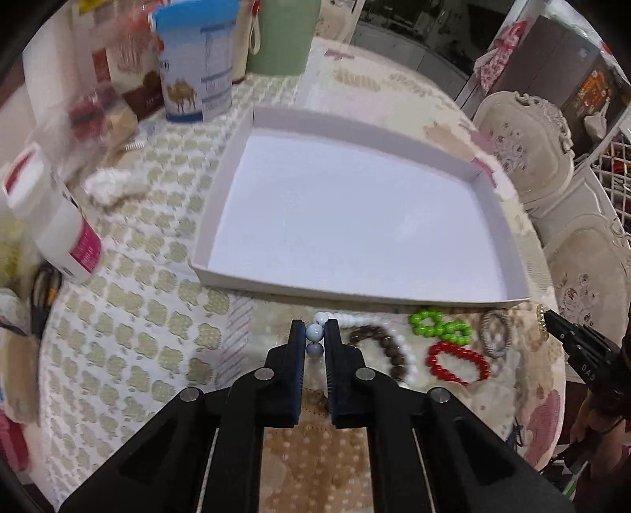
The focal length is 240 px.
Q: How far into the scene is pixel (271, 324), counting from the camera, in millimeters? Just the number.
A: 169
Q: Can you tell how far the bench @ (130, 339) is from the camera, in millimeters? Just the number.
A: 137
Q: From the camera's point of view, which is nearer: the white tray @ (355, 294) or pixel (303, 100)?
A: white tray @ (355, 294)
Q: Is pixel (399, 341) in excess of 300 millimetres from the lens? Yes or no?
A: No
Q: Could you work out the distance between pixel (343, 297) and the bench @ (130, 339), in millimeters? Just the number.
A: 164
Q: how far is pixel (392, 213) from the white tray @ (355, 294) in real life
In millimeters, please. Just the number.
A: 120
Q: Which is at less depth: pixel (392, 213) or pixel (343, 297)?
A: pixel (343, 297)
